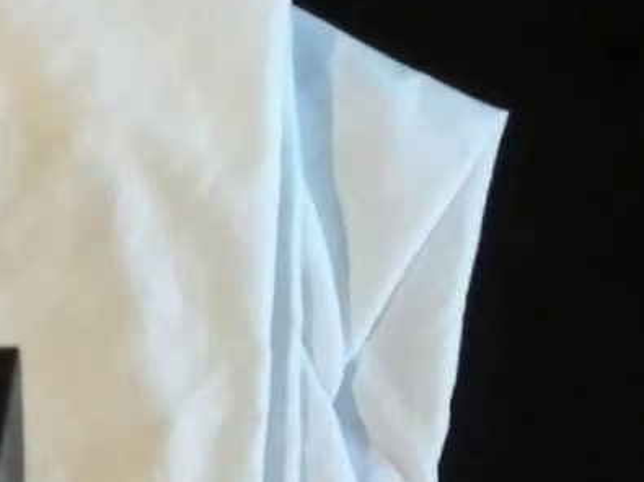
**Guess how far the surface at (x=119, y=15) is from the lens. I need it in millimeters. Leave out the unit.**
317

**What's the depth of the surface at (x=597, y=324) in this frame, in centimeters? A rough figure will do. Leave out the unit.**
36

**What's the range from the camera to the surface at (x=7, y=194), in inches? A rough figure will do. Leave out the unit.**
13

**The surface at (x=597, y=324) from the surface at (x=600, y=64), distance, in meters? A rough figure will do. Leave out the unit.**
0.08

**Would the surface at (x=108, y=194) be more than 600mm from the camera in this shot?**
no

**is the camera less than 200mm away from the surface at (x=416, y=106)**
no

